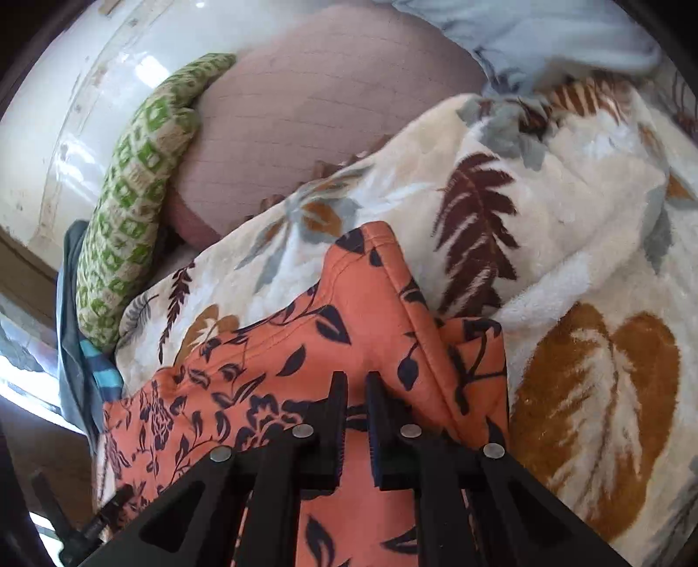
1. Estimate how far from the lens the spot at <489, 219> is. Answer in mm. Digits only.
126
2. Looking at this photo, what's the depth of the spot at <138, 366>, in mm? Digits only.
319
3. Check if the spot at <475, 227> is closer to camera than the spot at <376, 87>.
yes
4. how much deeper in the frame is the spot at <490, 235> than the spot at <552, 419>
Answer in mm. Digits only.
35
